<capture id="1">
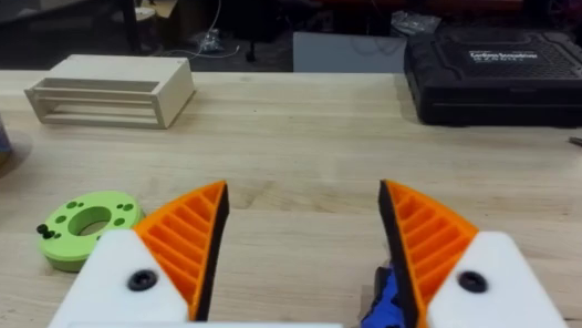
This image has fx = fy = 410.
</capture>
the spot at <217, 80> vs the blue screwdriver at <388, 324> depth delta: 37.8 centimeters.
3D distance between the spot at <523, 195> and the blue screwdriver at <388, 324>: 23.7 centimeters.
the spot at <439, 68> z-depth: 50.5 centimeters.
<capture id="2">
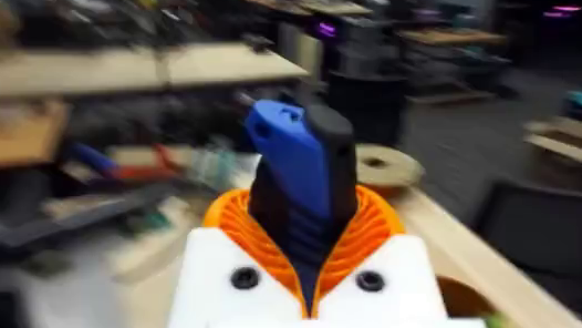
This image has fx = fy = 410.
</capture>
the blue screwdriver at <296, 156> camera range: 16.0 centimeters.
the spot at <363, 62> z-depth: 412.6 centimeters.
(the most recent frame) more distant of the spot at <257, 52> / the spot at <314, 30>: The spot at <314, 30>.
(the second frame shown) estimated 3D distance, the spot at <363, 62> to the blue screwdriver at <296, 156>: 416.3 centimeters.
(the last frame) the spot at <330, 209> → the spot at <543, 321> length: 59.6 centimeters.
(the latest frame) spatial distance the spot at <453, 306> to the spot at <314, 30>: 427.8 centimeters.
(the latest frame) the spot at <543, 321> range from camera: 59.1 centimeters.
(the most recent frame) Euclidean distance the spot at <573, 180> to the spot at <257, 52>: 228.4 centimeters.
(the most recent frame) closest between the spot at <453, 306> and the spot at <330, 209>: The spot at <330, 209>.
